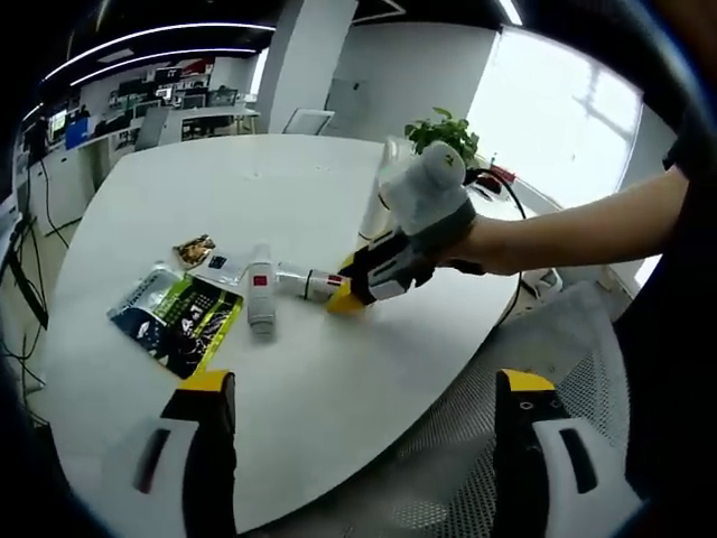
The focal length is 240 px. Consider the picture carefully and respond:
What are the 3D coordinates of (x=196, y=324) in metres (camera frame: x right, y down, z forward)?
(-0.178, 0.060, 0.201)

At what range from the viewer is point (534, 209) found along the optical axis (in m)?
1.88

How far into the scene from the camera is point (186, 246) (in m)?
0.28

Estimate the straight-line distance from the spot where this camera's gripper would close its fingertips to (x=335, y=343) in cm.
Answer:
12.7

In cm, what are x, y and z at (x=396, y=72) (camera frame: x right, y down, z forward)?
(41.9, -257.2, 230.5)

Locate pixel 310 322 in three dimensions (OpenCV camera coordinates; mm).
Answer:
(-60, 60, 257)

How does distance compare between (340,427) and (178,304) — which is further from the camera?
(178,304)

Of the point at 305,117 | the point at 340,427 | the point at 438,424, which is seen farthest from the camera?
the point at 305,117

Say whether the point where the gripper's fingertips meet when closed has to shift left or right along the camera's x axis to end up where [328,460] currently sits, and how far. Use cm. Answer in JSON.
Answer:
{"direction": "left", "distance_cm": 2.7}

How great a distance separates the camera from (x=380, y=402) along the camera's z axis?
0.20 metres

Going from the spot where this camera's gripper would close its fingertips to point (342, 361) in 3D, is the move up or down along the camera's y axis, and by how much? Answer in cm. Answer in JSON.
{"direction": "down", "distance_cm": 4.5}

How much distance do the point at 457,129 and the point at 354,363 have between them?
1.10 m

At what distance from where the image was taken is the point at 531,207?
1901 mm

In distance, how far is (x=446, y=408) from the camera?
21.3 centimetres

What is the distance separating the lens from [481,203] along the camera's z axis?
950 mm

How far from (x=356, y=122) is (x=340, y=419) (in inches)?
141.86

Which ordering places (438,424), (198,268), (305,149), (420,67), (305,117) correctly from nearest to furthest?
(438,424) < (198,268) < (305,149) < (305,117) < (420,67)

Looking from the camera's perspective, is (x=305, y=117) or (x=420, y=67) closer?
(x=305, y=117)

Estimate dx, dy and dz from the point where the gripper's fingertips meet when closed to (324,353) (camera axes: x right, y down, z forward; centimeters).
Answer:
(-3.8, 3.7, 10.7)

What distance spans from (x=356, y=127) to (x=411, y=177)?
11.403ft

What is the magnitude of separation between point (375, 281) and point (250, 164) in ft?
1.92

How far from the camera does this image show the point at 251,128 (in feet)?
6.82

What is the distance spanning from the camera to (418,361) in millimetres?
252

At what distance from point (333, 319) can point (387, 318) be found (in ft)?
0.22

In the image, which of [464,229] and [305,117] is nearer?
[464,229]

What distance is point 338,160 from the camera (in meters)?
0.79

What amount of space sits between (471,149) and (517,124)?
1.64 meters
